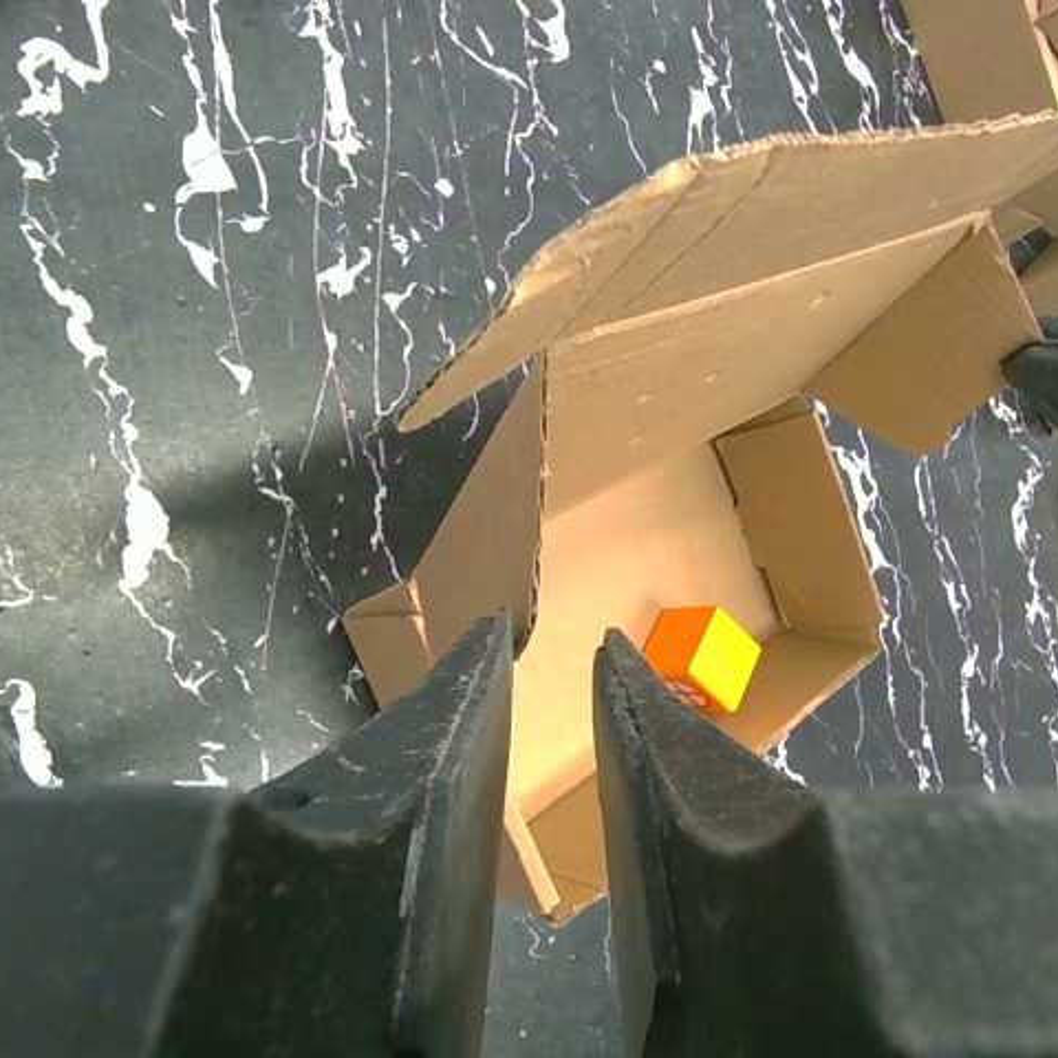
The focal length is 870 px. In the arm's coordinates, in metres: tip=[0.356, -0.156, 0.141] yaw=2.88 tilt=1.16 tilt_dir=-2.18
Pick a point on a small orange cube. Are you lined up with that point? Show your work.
Small orange cube: pixel (704, 655)
Spot straight below the gripper: (287, 658)
Gap right in the image ≈ 0.136 m
Gap up in the image ≈ 0.003 m
Image right, in the arm's axes = (cos(yaw), sin(yaw)) = (cos(2.88), sin(2.88)) = (-0.966, 0.259)
Image up, in the arm's axes = (-sin(yaw), cos(yaw)) = (-0.259, -0.966)
Move = gap right * image right + gap up * image up = 0.136 * (-0.966, 0.259) + 0.003 * (-0.259, -0.966) = (-0.132, 0.032) m
Goal = tip + move = (0.356, -0.156) + (-0.132, 0.032) = (0.224, -0.124) m
Length of the move = sqrt((-0.132)^2 + 0.032^2) = 0.136 m
Lined up (within 0.02 m)? 0.136 >= 0.02, so no
